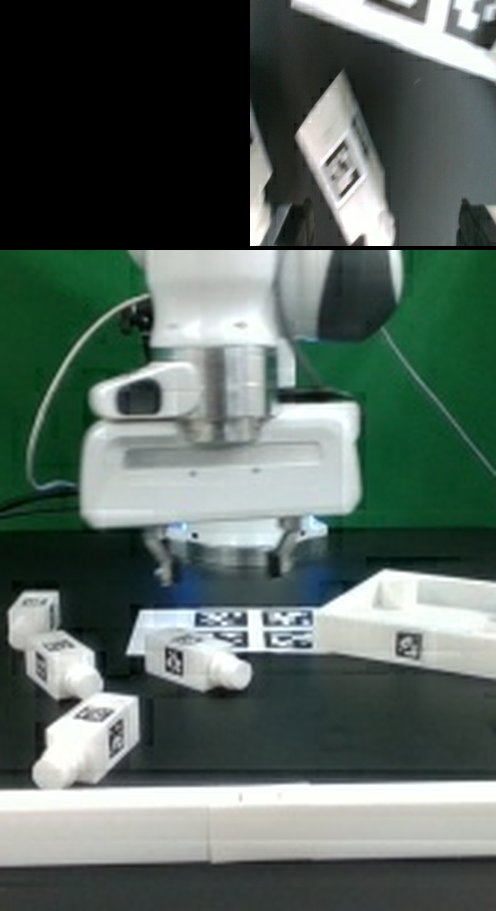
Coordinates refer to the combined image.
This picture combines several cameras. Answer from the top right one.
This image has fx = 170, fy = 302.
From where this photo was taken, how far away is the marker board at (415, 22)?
13.4 cm from the camera.
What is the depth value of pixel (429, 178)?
I'd estimate 16.1 cm.
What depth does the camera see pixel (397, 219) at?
Roughly 16.9 cm from the viewpoint.
